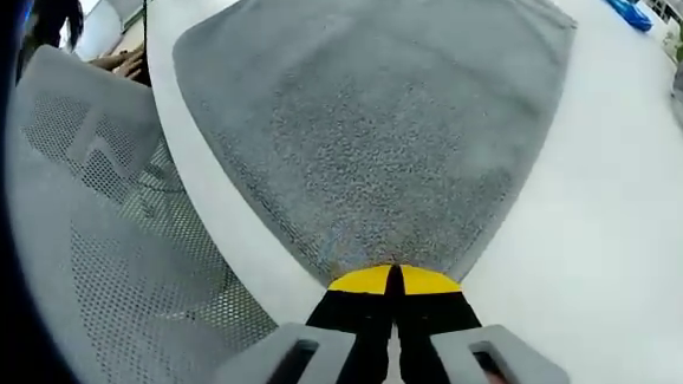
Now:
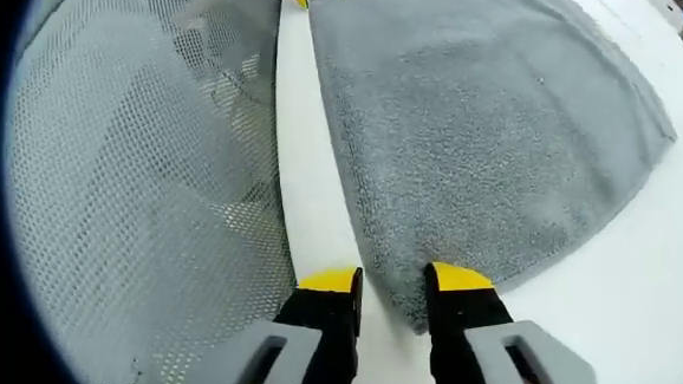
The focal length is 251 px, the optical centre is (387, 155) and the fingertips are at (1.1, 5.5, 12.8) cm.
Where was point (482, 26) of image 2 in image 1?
[340, 17]
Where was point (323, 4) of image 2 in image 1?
[187, 70]
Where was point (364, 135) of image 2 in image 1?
[271, 187]
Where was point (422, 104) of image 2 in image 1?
[309, 127]
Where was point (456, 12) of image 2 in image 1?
[311, 15]
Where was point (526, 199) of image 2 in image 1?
[451, 161]
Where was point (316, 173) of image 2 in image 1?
[251, 244]
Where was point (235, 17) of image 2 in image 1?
[122, 123]
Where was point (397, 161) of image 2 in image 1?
[312, 194]
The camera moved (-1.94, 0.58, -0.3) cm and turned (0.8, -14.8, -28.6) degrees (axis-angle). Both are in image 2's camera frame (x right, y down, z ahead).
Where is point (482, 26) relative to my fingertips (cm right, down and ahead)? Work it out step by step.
Match in image 1: (340, 17)
Lens distortion: too large to triangulate
Depth ~ 20.4 cm
Right of the camera ~ 9.1 cm
Down from the camera ~ -12.3 cm
From the fingertips = (right, down, depth) - fingertips = (9.1, -12.3, 20.4) - (1.1, 5.5, 12.8) = (8.0, -17.8, 7.6) cm
Would closing now pinch that exact spot? no
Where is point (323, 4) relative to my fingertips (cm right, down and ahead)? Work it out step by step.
Match in image 1: (187, 70)
Lens distortion: too large to triangulate
Depth ~ 23.5 cm
Right of the camera ~ -7.1 cm
Down from the camera ~ -16.8 cm
From the fingertips = (right, down, depth) - fingertips = (-7.1, -16.8, 23.5) - (1.1, 5.5, 12.8) = (-8.2, -22.3, 10.7) cm
Would closing now pinch that exact spot? no
